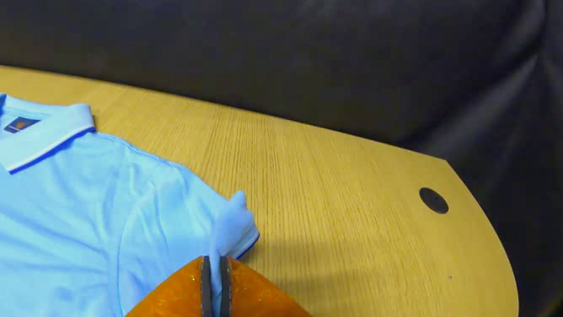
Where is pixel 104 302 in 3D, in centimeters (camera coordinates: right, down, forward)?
(-9.7, 10.2, 11.3)

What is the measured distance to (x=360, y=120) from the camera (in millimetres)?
421

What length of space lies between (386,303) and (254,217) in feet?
0.488

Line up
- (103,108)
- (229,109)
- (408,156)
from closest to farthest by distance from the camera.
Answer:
(103,108)
(229,109)
(408,156)

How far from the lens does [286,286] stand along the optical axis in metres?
0.178

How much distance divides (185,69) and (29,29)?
285 mm

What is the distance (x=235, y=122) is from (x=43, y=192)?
0.833ft

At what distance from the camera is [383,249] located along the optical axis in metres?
0.238

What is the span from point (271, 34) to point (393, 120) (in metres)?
0.255

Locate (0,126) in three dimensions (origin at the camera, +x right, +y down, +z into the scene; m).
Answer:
(-0.306, -0.034, 0.172)

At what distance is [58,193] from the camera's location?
6.26 inches

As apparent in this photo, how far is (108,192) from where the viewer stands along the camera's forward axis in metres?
0.184

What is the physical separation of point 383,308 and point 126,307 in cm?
19.0

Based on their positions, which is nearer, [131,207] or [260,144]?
[131,207]

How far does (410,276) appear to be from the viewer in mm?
215

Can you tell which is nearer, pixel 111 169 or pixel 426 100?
pixel 111 169

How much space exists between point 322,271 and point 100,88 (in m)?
0.389

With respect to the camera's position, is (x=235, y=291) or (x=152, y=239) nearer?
(x=235, y=291)

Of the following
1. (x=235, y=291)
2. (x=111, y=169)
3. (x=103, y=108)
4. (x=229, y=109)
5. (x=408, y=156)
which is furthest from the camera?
(x=408, y=156)

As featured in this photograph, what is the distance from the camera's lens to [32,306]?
0.083 metres

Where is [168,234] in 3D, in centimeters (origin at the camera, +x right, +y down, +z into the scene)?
(-7.8, 6.4, 17.4)

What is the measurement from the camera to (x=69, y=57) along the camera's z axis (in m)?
0.286

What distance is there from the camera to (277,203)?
9.81 inches
